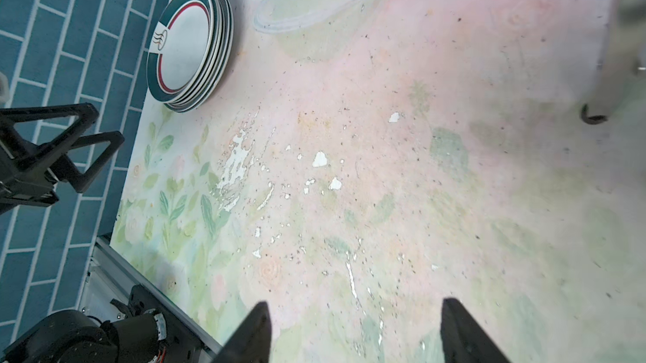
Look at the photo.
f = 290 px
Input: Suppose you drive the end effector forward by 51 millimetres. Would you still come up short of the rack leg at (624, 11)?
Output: Yes
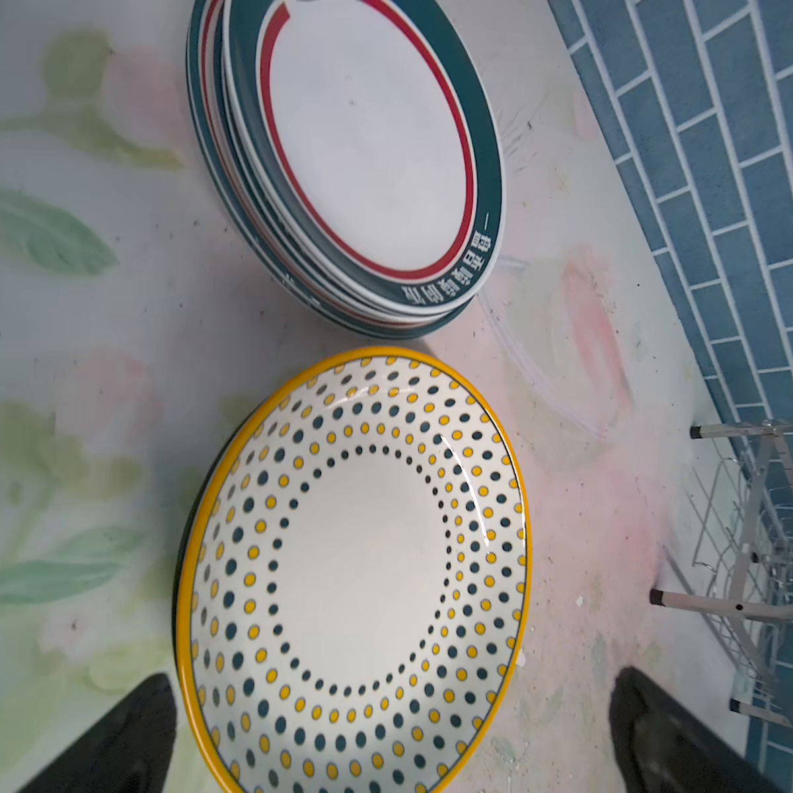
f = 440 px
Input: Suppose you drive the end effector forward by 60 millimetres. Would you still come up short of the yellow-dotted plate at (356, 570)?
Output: Yes
